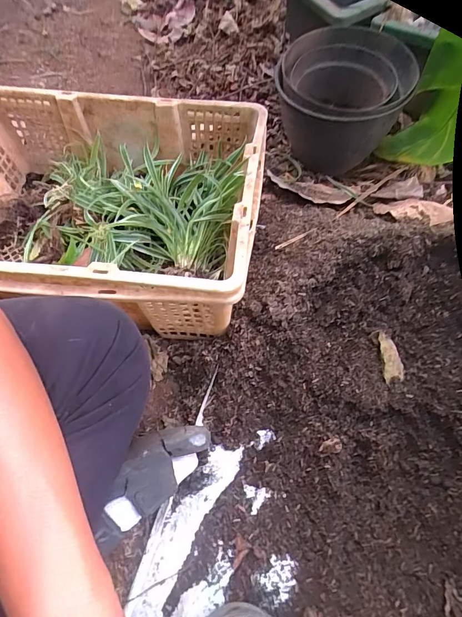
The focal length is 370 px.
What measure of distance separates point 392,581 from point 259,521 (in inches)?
6.16

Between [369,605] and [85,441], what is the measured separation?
1.124ft

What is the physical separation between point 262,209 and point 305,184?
0.341 feet

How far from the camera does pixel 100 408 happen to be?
33.3 cm

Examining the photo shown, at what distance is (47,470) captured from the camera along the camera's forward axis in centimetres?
25.1

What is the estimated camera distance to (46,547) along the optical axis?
8.96 inches

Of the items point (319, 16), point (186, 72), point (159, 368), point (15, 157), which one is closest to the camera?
point (159, 368)

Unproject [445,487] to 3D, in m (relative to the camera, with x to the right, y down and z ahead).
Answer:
(0.257, 0.215, 0.440)

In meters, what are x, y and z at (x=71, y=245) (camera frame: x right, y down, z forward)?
(-0.230, -0.090, 0.526)

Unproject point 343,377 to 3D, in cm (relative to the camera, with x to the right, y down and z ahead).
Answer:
(14.5, 8.9, 47.3)

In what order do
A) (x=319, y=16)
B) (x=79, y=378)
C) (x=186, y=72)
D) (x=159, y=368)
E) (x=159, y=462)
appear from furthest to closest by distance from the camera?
(x=186, y=72)
(x=319, y=16)
(x=159, y=368)
(x=159, y=462)
(x=79, y=378)

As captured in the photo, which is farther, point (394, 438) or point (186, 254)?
point (186, 254)

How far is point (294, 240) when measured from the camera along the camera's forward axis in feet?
1.82

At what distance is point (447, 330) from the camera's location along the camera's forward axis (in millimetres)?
480

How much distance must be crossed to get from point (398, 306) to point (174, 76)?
747 millimetres

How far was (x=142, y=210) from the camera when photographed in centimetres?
57.2

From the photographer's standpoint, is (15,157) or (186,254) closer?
(186,254)

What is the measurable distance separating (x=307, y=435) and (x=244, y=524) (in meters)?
0.13

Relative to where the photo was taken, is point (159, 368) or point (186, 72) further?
point (186, 72)

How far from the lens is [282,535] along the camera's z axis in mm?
439

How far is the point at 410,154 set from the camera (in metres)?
0.70

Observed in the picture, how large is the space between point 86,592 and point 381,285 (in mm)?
441

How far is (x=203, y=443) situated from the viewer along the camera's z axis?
412mm
